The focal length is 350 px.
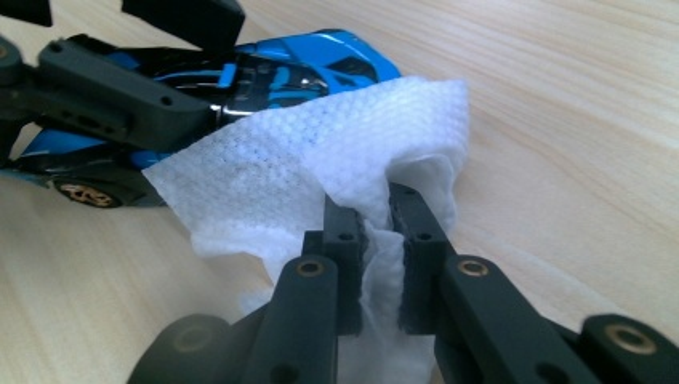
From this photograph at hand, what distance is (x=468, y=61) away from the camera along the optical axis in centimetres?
15.0

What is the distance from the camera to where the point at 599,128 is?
0.123 meters

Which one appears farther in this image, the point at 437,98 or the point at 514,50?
the point at 514,50

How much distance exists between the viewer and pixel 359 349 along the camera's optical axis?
0.254ft

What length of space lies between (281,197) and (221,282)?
0.043 meters

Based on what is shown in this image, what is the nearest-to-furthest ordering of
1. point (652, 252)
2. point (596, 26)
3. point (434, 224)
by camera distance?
1. point (434, 224)
2. point (652, 252)
3. point (596, 26)

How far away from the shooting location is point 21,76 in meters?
0.082

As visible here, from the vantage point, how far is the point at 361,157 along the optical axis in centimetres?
8.3

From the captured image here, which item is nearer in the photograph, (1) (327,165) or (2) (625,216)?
(1) (327,165)

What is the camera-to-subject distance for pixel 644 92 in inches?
5.05

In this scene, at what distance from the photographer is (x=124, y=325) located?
0.370 feet

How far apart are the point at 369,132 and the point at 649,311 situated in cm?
8.9

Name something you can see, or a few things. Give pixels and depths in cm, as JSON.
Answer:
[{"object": "white wet wipe", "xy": [321, 183], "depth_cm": 8.6}]

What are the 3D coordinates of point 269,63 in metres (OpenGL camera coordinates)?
(-0.026, 0.048, -0.129)

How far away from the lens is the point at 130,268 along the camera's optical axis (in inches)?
4.87

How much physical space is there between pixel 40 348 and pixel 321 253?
0.360ft

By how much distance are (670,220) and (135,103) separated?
6.14 inches

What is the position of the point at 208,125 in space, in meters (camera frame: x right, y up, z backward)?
(-0.040, 0.021, -0.108)
